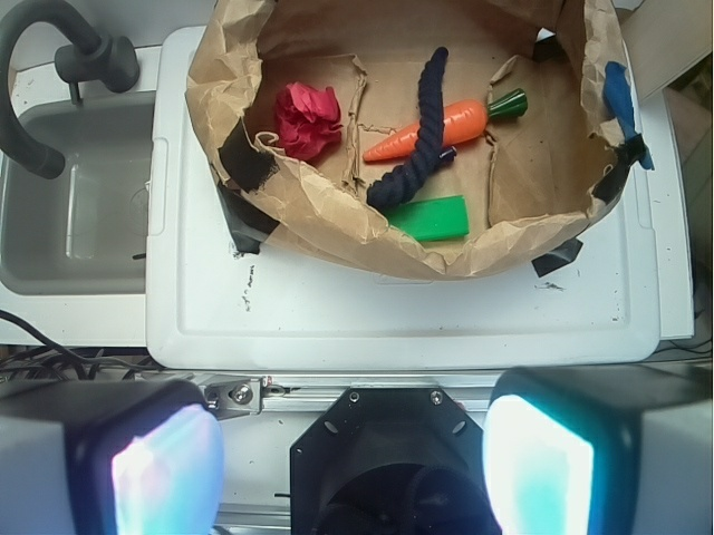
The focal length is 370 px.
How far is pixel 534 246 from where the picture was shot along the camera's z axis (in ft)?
0.539

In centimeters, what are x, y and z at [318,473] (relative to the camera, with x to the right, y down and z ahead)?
(-1.5, 14.0, 25.3)

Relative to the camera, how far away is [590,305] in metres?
0.274

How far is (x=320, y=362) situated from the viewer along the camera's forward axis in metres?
0.279

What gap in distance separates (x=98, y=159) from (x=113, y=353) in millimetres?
213

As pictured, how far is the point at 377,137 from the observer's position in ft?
0.939

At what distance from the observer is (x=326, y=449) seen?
261mm

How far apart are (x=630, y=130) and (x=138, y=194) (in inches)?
16.06

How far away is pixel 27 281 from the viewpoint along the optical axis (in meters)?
0.320

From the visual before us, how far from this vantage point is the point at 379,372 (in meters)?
0.277

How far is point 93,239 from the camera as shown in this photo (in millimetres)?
372

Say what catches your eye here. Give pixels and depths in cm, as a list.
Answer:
- black faucet (66, 61): 28.7 cm
- white lid (392, 319): 27.9 cm
- grey sink (66, 211): 37.3 cm
- carrot (463, 122): 26.0 cm

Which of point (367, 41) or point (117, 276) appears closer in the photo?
point (367, 41)

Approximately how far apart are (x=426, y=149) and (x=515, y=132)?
0.098 m

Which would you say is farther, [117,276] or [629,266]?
[117,276]

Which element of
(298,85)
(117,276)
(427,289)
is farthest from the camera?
(117,276)

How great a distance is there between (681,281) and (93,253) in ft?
1.785

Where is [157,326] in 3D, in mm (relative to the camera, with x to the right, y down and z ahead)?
(-144, 42, 288)
